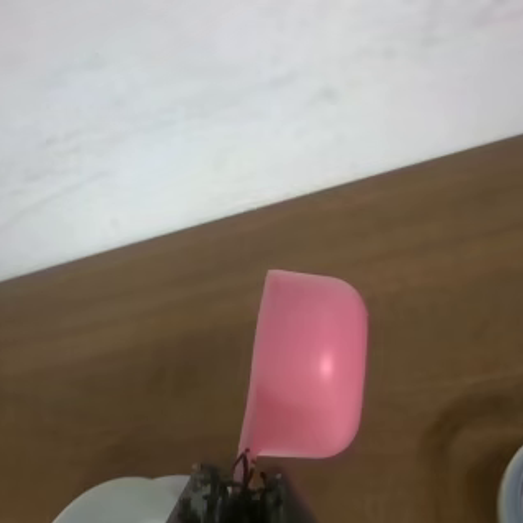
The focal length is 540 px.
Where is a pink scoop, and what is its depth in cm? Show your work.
Pixel: (310, 344)
Endpoints: (296, 456), (322, 277)
Size in pixels = sqrt((322 - 296)^2 + (456 - 277)^2) = 181 px
Real size ≈ 3.6 cm
Depth = focal length * real size / size in pixels = 540 * 3.6 / 181 = 10.7 cm
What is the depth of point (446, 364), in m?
0.381
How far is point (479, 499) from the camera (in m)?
0.321
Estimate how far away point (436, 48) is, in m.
0.434
